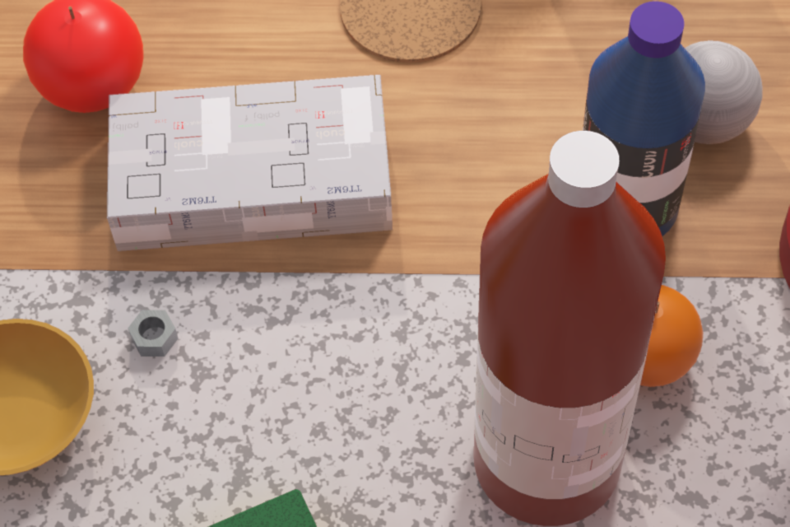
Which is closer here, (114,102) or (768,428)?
(768,428)

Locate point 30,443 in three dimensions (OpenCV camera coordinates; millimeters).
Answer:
(-219, 108, 1008)

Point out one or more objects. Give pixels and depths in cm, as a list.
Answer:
- nut [147, 323]: 104.6 cm

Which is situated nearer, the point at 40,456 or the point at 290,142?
the point at 40,456

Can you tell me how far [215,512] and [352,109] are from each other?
275mm

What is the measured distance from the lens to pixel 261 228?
3.509 feet

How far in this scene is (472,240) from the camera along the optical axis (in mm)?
1078

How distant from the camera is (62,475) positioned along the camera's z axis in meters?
1.001

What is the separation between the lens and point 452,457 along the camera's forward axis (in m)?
1.001

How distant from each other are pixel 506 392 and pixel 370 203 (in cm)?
23.6

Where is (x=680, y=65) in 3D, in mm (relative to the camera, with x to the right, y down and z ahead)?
(162, -112, 952)

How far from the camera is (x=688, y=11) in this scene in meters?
1.170

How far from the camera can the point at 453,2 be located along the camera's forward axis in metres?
1.175

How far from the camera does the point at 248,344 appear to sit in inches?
41.09

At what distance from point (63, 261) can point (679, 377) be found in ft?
1.298

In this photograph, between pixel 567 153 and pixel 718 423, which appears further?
pixel 718 423

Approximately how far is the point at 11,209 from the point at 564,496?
41.5 cm

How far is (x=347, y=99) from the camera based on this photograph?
3.570 ft
